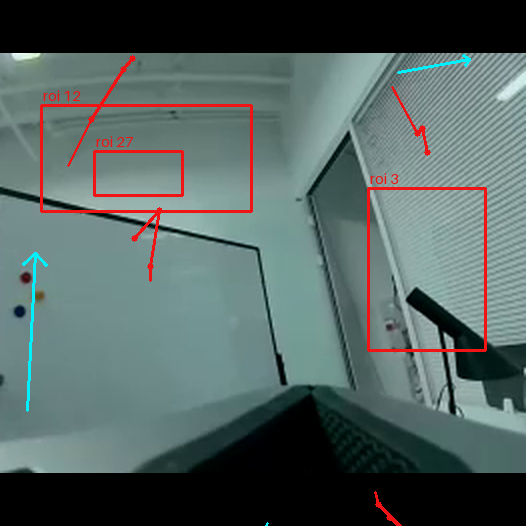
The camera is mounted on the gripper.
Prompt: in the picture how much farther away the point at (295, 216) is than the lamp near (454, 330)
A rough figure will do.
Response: 193cm

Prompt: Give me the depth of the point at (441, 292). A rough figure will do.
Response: 116cm

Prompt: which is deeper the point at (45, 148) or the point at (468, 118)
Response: the point at (45, 148)

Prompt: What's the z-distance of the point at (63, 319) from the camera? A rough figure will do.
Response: 80cm

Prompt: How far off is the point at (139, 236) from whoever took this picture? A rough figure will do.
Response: 111cm

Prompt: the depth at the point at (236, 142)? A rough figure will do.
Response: 273cm

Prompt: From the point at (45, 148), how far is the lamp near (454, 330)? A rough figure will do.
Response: 342cm

